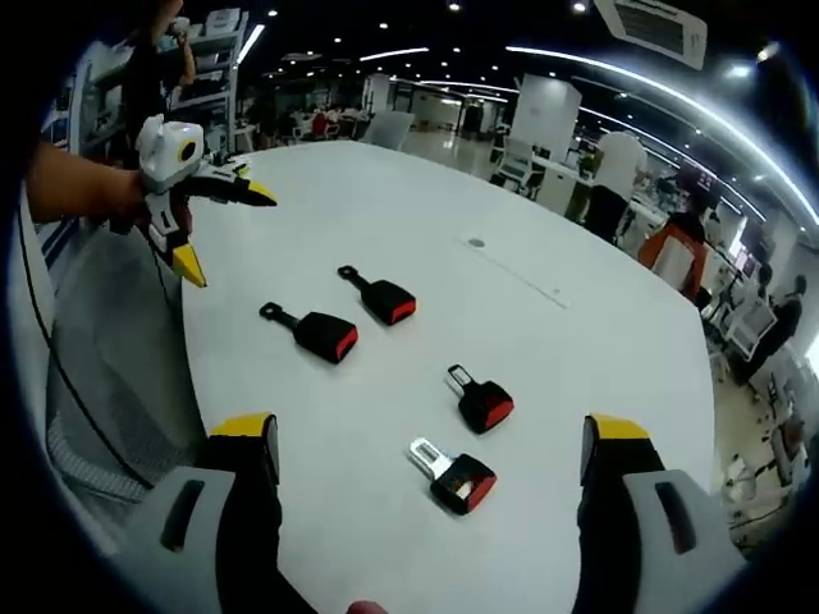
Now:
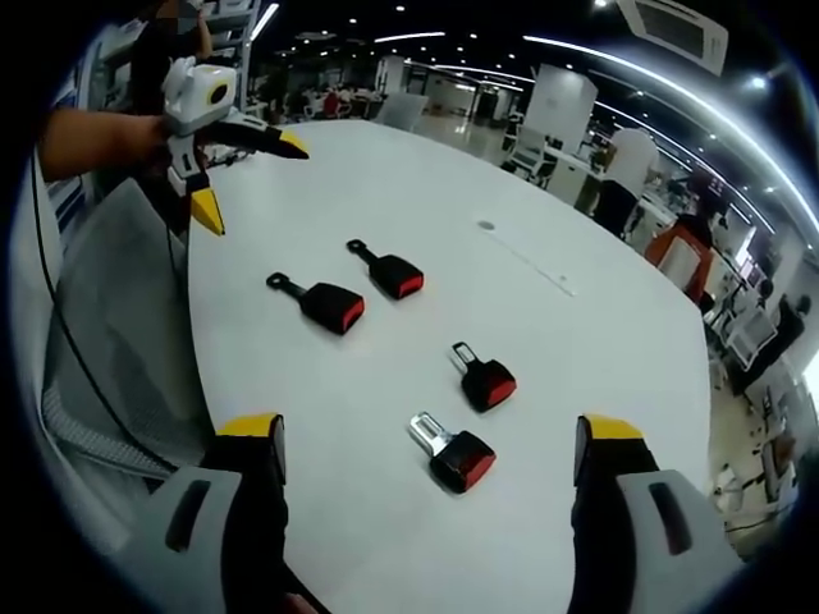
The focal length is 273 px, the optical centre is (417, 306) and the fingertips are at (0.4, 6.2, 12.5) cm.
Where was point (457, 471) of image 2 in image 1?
[458, 494]
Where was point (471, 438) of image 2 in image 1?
[471, 460]
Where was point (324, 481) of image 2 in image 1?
[324, 507]
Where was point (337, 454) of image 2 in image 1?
[336, 482]
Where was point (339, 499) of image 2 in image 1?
[340, 525]
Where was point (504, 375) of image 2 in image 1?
[501, 395]
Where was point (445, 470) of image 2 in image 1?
[446, 493]
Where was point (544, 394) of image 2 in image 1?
[542, 409]
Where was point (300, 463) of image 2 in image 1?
[300, 494]
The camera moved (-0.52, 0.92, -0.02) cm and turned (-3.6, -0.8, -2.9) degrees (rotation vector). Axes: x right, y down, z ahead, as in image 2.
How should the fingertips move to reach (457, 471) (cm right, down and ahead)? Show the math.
Same point in image 1: (458, 494)
Lens distortion: too large to triangulate
Estimated depth ≈ 20.5 cm
Right of the camera ≈ 3.5 cm
Down from the camera ≈ 14.5 cm
From the fingertips = (right, down, depth) − fingertips = (3.5, 14.5, 20.5) − (0.4, 6.2, 12.5) = (3.1, 8.3, 8.0) cm
If I closed now, would that point be between the fingertips? no
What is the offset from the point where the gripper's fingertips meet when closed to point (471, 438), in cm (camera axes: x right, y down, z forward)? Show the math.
Same point in image 1: (471, 460)
Lens distortion: too large to triangulate
Estimated depth ≈ 23.0 cm
Right of the camera ≈ 5.0 cm
Down from the camera ≈ 12.3 cm
From the fingertips = (right, down, depth) − fingertips = (5.0, 12.3, 23.0) − (0.4, 6.2, 12.5) = (4.6, 6.1, 10.5) cm
If I closed now, would that point be between the fingertips? no
